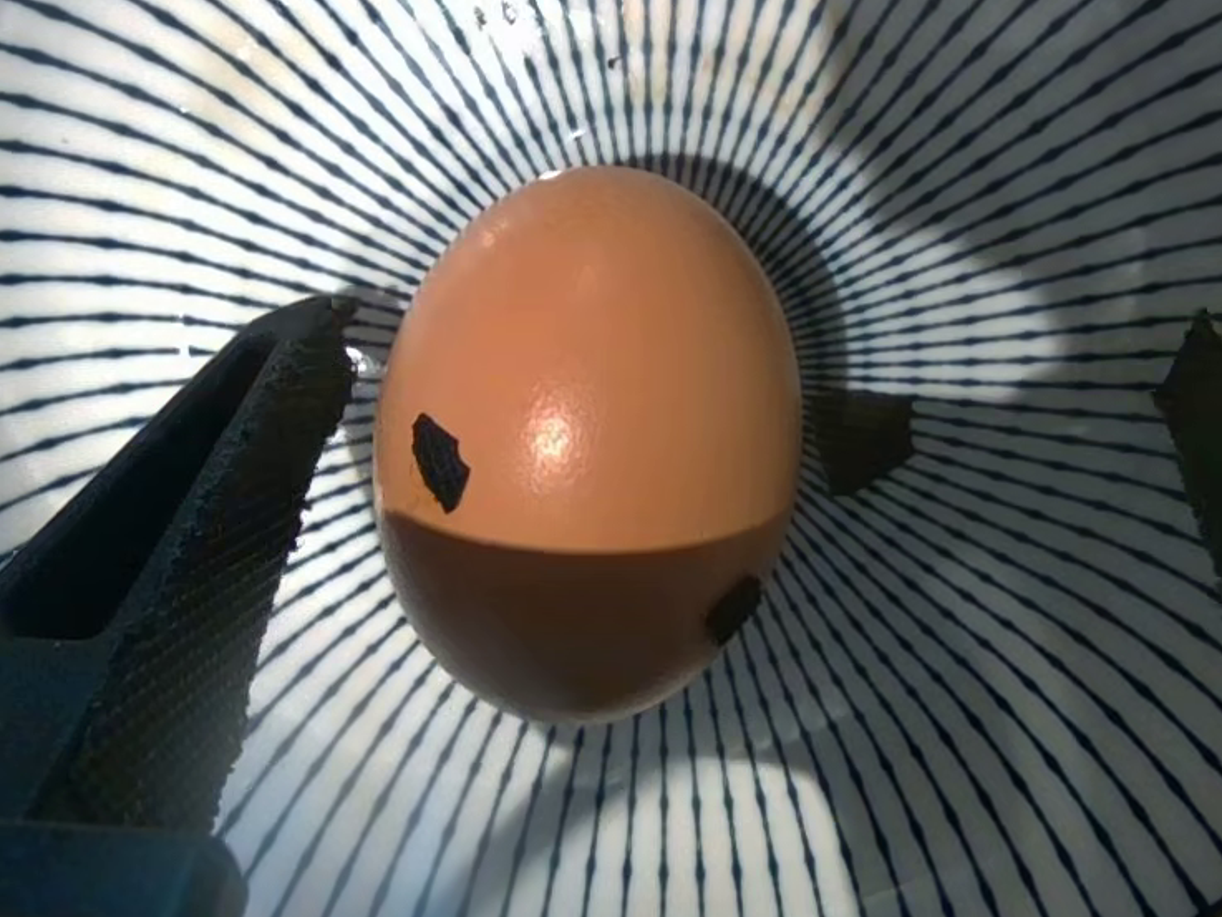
1. how far between the striped blue-and-white ceramic plate and the small pinkish-brown egg
A rough figure will do. Spell it out.
three inches
2. Depth of the small pinkish-brown egg from the viewer? A rough figure will do. Spell it out.
three inches
3. Can you tell whether the small pinkish-brown egg is broader than 0.71 inches? (yes/no)
yes
